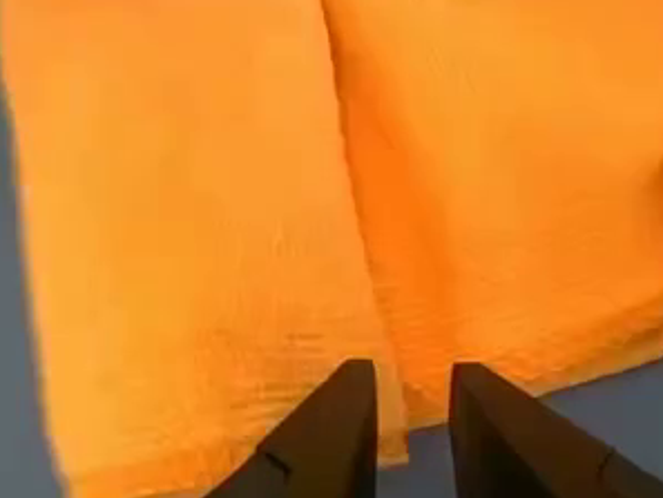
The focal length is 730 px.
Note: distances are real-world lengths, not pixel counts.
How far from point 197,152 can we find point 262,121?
0.01 meters

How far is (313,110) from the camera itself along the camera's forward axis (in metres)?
0.15

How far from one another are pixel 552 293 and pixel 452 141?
0.04m

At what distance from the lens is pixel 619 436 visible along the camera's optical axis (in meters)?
0.14

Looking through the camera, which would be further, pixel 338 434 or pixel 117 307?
pixel 117 307

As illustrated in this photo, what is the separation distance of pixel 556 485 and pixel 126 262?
0.11 meters

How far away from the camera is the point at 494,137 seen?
14.7 centimetres

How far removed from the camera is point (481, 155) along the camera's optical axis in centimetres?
14.7

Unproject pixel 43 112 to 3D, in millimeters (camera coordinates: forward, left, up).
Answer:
(163, 64, 30)

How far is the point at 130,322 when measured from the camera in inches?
5.75

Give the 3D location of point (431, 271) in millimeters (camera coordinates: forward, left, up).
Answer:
(146, -20, -5)

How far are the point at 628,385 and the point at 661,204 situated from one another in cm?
3.5

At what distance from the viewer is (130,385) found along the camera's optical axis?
14.2cm

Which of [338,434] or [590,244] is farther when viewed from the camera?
[590,244]

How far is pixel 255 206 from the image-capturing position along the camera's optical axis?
0.480 feet

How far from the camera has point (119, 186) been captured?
155mm

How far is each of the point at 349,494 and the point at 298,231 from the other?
8.1 cm

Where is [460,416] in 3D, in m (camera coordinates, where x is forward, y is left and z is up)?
(0.093, -0.017, -0.022)

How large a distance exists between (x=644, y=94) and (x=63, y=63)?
123 millimetres

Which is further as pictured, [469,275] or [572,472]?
[469,275]

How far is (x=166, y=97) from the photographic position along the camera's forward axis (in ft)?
0.51
